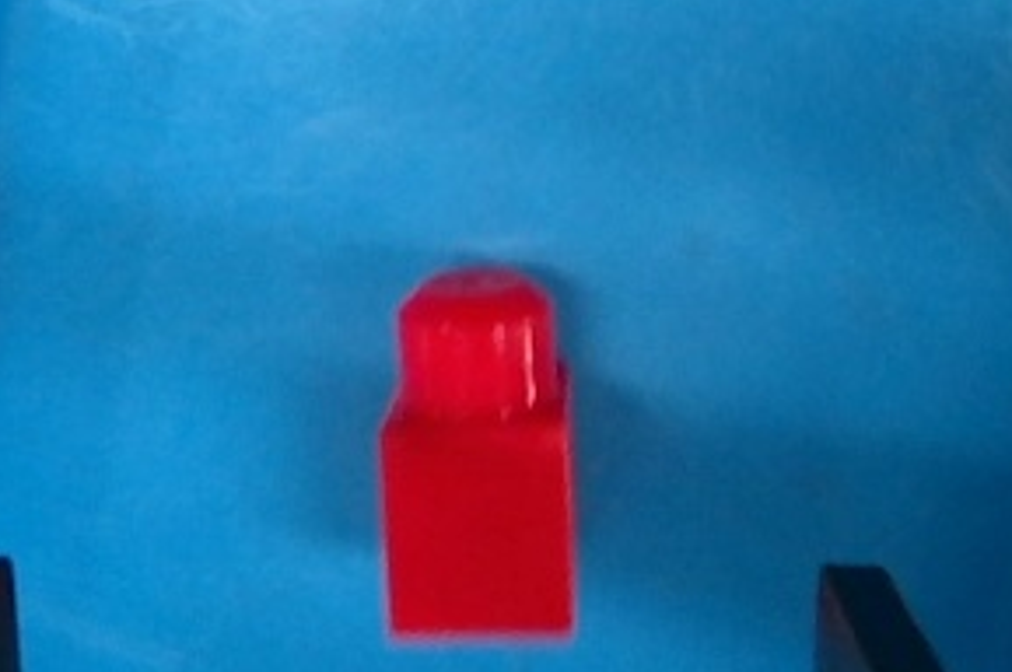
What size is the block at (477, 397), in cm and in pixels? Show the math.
True span ≈ 6.2 cm
Edge pixels: (477, 267), (477, 638)
Span in pixels = 638 - 267 = 371 px
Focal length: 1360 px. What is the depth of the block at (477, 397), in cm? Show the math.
Distance = focal length × true span / span in pixels = 1360 × 6.2 / 371 = 22.7 cm
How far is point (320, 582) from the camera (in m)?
0.260
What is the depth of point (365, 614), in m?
0.260
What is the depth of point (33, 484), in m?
0.259
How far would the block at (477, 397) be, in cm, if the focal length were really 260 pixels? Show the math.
Distance = focal length × true span / span in pixels = 260 × 6.2 / 371 = 4.3 cm
